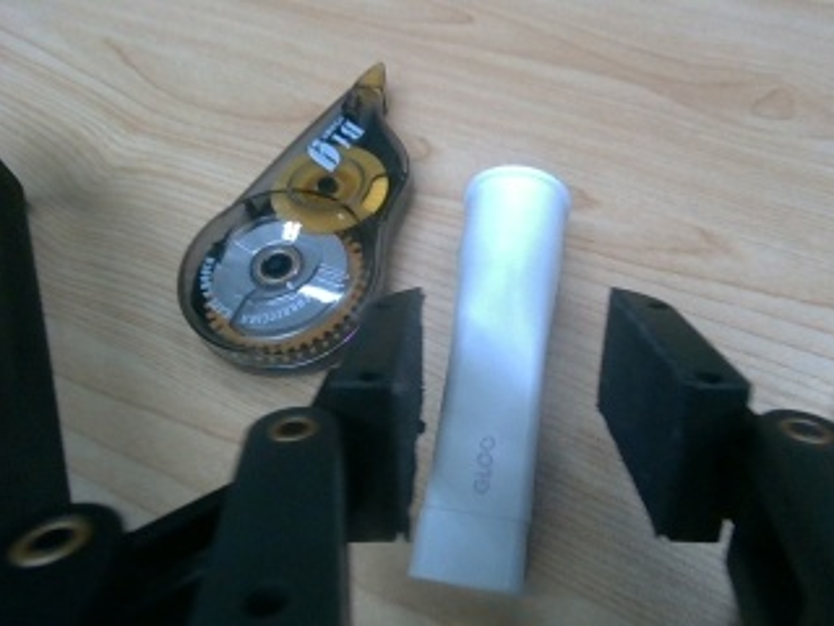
the white glue stick at pixel 475,515 broader than 30 millimeters
Answer in JSON.

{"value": false}

Along whichever side is longest, how long is the white glue stick at pixel 475,515 in mm? Answer in JSON.

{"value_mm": 76}

Give the 3D distance separating the white glue stick at pixel 475,515 and the round tape dispenser at pixel 285,262. Measure in mm. Answer in JSON.

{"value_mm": 79}

